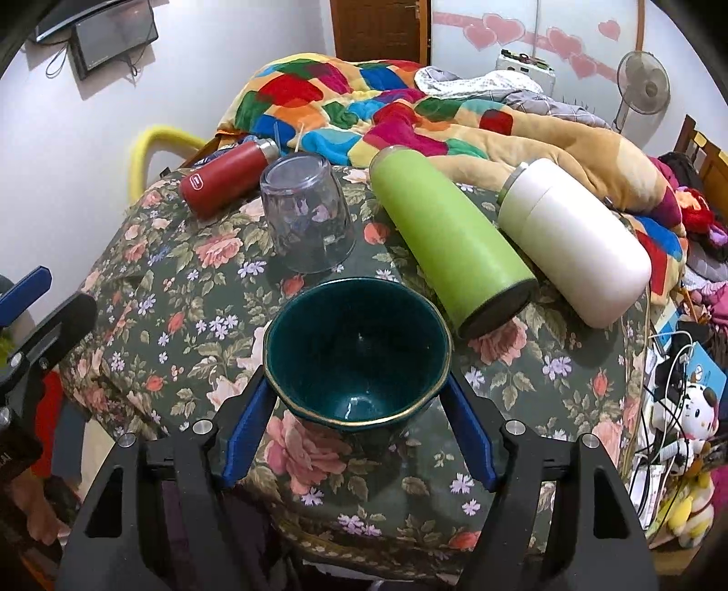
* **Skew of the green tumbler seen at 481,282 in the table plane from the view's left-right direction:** 70 deg
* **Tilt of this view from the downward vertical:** 32 deg
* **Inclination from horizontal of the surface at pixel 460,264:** 41 deg
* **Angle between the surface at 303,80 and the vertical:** 61 deg
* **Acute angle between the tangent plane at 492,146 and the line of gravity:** 67 deg
